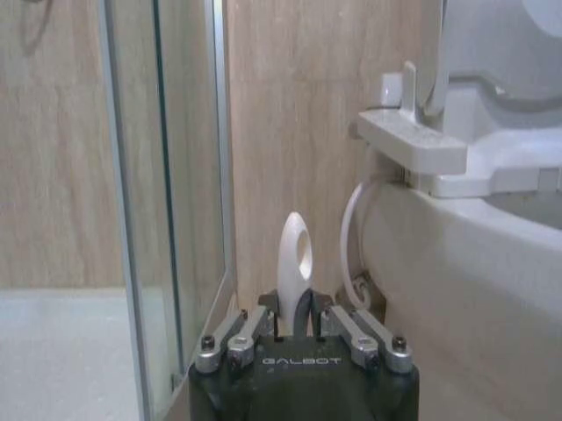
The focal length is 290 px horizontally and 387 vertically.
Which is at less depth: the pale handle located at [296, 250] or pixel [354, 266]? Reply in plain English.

From the camera's viewpoint, the closer of the pale handle located at [296, 250] and pixel [354, 266] is the pale handle located at [296, 250].

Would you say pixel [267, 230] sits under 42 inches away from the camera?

yes

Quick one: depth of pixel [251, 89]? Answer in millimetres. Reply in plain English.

From the viewpoint of this photo, pixel [251, 89] is 803 millimetres away.

